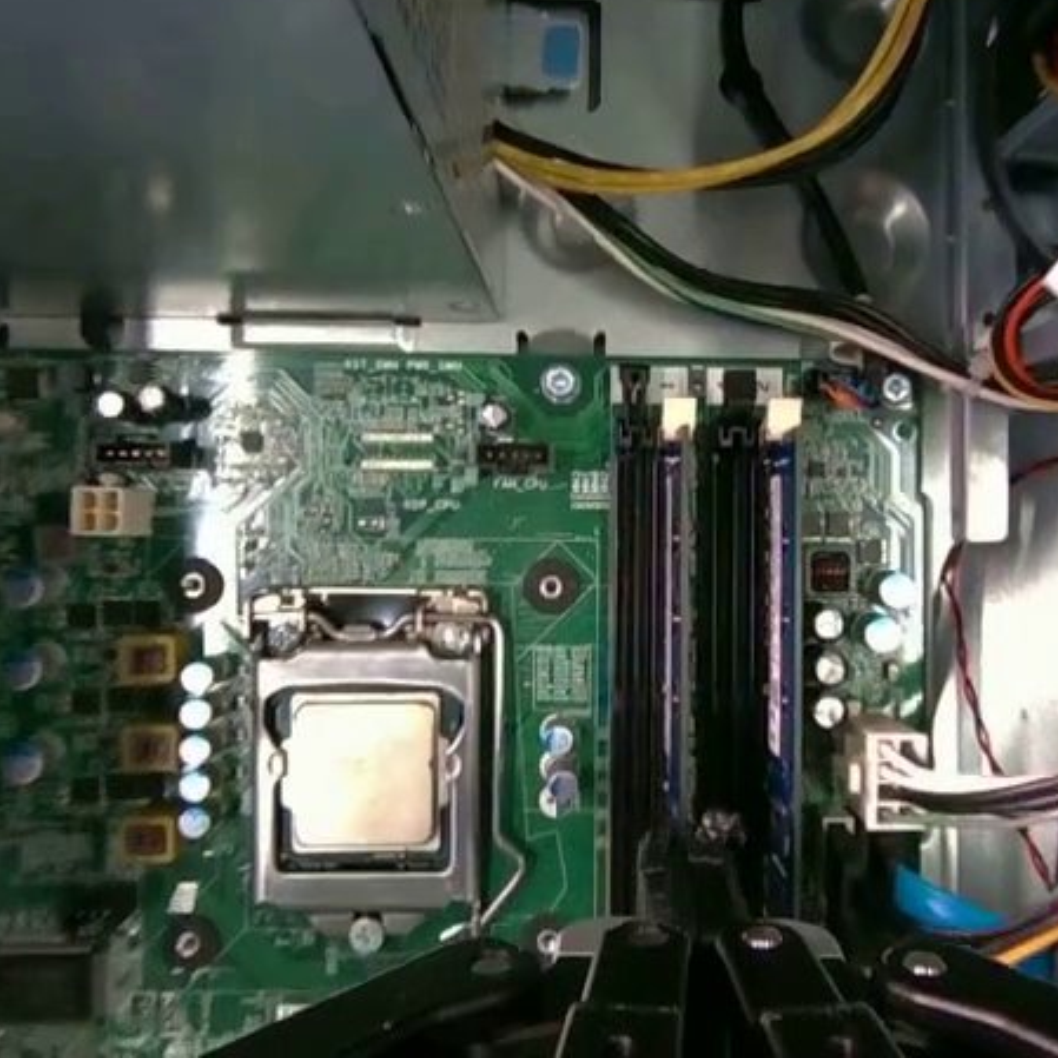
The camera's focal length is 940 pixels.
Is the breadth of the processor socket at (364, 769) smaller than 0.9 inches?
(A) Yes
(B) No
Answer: (B) No
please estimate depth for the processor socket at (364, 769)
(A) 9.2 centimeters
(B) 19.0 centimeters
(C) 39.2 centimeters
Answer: (B) 19.0 centimeters
